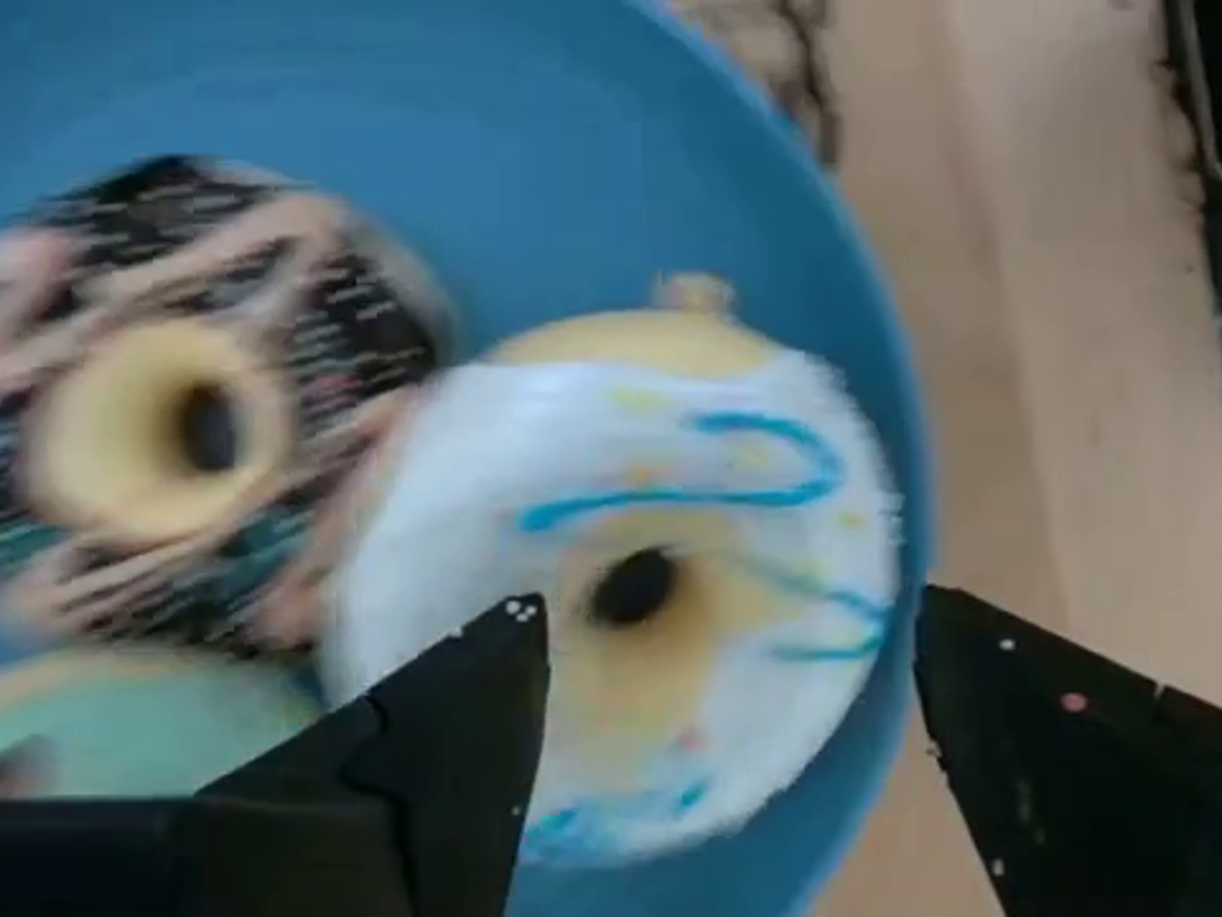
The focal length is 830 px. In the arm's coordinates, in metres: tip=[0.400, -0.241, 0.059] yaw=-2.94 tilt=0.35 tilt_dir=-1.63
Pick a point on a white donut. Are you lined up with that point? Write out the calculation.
White donut: at (630, 574)
Going straight down, the gripper lands at: (718, 604)
Error right in the picture ≈ -0.012 m
Error up in the picture ≈ 0.005 m
Picture right, in the arm's axes = (cos(yaw), sin(yaw)) = (cos(-2.94), sin(-2.94)) = (-0.980, -0.200)
Picture up, in the arm's axes = (-sin(yaw), cos(yaw)) = (0.200, -0.980)
Move = error right × picture right + error up × picture up = -0.012 × (-0.980, -0.200) + 0.005 × (0.200, -0.980) = (0.013, -0.002) m
Goal = tip + move = (0.400, -0.241) + (0.013, -0.002) = (0.413, -0.243) m
Length of the move = √(0.013² + (-0.002)²) = 0.013 m
Lined up (within 0.02 m)? 0.013 < 0.02, so yes
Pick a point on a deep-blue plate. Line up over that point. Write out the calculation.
Deep-blue plate: at (589, 154)
Going straight down, the gripper lands at: (718, 604)
Error right in the picture ≈ -0.018 m
Error up in the picture ≈ 0.069 m
Picture right, in the arm's axes = (cos(yaw), sin(yaw)) = (cos(-2.94), sin(-2.94)) = (-0.980, -0.200)
Picture up, in the arm's axes = (-sin(yaw), cos(yaw)) = (0.200, -0.980)
Move = error right × picture right + error up × picture up = -0.018 × (-0.980, -0.200) + 0.069 × (0.200, -0.980) = (0.031, -0.064) m
Goal = tip + move = (0.400, -0.241) + (0.031, -0.064) = (0.431, -0.305) m
Length of the move = √(0.031² + (-0.064)²) = 0.071 m
Lined up before the move (within 0.02 m)? 0.071 ≥ 0.02, so no
